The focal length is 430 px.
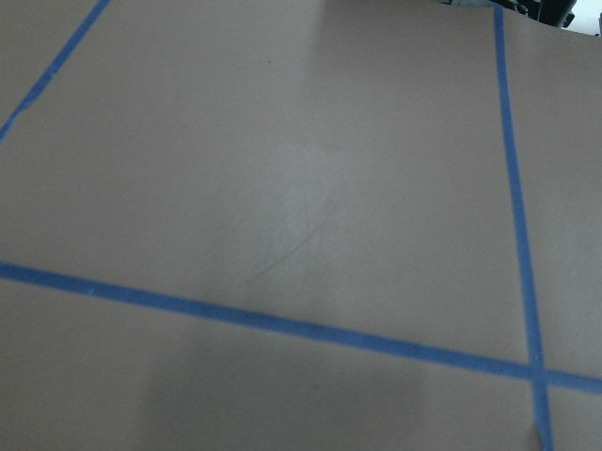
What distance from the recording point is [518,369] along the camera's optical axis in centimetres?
27.8

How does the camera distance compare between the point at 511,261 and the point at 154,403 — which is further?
the point at 511,261

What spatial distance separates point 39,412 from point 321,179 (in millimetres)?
233

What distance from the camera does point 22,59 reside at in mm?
369

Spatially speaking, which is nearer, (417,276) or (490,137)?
(417,276)

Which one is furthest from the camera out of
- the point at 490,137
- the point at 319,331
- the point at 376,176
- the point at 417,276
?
the point at 490,137

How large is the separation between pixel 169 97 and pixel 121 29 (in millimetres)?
102

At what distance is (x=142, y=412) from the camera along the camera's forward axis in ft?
0.786

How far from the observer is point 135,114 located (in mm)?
351

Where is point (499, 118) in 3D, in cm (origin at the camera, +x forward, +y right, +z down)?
(40.1, 18.1, -9.7)

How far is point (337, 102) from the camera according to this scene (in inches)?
15.22

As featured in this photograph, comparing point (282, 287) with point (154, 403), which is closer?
point (154, 403)

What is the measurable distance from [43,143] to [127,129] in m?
0.060

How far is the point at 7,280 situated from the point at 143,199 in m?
0.096

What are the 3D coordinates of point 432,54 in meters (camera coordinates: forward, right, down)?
(0.440, 0.132, -0.172)

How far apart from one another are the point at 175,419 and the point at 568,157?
378mm

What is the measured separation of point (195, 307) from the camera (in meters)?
0.274

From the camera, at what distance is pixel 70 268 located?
0.278 metres

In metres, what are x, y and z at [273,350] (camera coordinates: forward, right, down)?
(0.266, -0.018, 0.078)

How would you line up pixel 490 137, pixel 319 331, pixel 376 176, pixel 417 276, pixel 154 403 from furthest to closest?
1. pixel 490 137
2. pixel 376 176
3. pixel 417 276
4. pixel 319 331
5. pixel 154 403

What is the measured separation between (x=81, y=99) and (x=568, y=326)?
0.405 m

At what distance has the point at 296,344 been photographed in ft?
0.885

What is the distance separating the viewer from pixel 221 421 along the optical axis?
0.795 ft
